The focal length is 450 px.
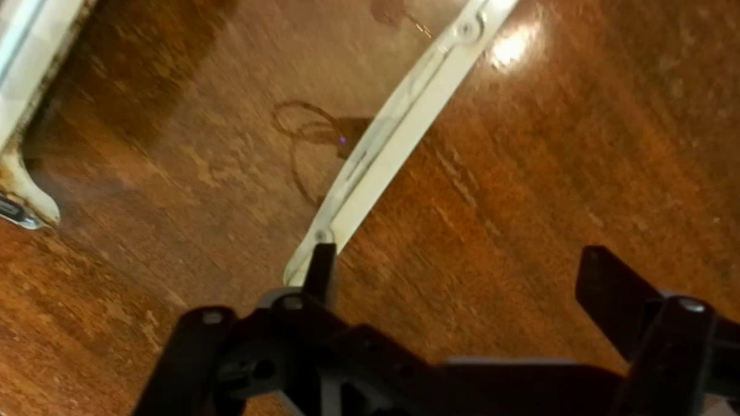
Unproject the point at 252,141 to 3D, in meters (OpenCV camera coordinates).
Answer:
(-0.066, -0.037, 0.254)

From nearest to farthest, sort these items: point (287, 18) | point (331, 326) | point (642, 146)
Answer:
1. point (331, 326)
2. point (287, 18)
3. point (642, 146)

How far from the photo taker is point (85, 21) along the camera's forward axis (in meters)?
0.24

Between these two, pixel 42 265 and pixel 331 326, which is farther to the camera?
pixel 42 265

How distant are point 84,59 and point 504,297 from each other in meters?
0.27

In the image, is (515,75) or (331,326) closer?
(331,326)

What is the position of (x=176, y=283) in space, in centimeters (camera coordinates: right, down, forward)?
(-11.5, 4.5, 26.8)

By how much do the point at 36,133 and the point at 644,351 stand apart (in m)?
0.29

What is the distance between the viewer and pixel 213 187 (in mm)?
258

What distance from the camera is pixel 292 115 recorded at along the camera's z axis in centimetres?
25.2

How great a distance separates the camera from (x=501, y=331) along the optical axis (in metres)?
0.28

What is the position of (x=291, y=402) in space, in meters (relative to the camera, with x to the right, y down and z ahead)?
(-0.020, 0.048, 0.112)

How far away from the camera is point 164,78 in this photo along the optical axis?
0.806ft

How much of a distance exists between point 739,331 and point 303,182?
0.662ft

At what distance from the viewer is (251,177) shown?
0.847 ft

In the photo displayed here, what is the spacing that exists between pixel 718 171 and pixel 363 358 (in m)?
0.28

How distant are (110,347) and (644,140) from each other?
0.34 metres

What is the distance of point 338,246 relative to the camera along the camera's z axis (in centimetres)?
24.7

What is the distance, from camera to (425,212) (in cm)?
26.5

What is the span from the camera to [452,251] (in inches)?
10.61

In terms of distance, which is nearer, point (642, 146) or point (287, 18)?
point (287, 18)

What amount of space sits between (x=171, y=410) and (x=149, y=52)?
0.22 m

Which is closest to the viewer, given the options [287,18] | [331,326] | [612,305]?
[331,326]
